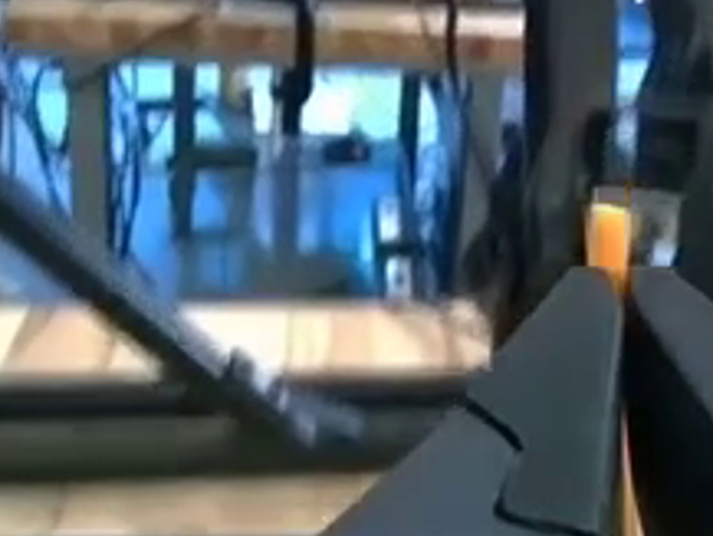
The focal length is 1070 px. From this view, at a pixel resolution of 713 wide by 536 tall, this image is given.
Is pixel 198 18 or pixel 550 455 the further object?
pixel 198 18

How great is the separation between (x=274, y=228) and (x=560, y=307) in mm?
2669

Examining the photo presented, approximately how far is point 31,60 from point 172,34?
0.211 meters

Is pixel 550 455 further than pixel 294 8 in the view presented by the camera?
No

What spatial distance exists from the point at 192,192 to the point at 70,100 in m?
1.331

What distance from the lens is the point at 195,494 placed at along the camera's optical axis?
57.1 centimetres

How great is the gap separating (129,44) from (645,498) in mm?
1470

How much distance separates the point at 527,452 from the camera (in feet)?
0.225

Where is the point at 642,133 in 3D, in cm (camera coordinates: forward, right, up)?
(24.3, 6.7, 3.1)

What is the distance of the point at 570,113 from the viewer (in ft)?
1.651

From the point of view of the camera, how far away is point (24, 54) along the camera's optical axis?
1.527m

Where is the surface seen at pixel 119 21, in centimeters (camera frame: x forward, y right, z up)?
(147.9, -31.2, 33.4)

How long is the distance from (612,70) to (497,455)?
1.493ft

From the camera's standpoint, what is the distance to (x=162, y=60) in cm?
151.5

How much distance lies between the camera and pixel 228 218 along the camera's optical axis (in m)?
2.788

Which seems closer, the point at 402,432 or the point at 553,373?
the point at 553,373

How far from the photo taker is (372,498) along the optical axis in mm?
66

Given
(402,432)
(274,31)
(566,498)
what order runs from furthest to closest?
(274,31) > (402,432) > (566,498)

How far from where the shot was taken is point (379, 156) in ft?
9.395

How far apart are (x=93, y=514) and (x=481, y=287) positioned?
21.6 centimetres

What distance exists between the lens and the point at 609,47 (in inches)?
19.45

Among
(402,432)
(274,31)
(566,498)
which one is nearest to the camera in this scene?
(566,498)

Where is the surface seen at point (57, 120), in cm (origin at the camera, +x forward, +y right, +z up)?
(168.3, -43.9, 22.7)
